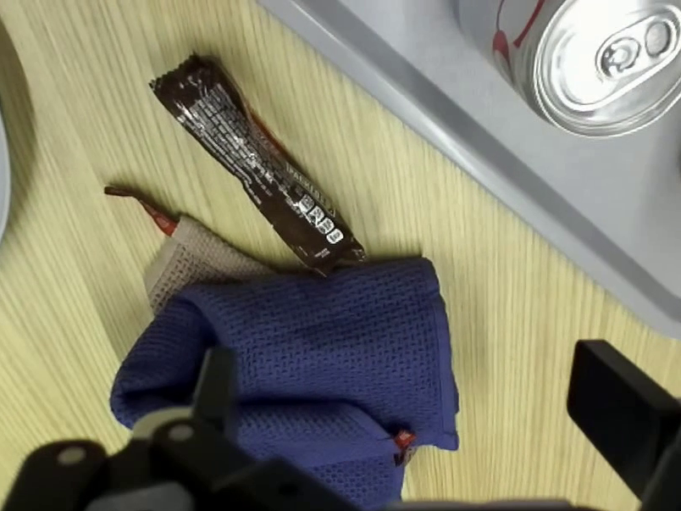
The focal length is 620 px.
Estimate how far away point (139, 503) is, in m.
0.11
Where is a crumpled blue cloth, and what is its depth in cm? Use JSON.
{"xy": [324, 339], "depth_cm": 33.7}
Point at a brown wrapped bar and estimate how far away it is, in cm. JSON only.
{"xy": [266, 169], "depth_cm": 29.6}
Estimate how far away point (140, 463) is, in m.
0.11
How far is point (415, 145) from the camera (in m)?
0.32
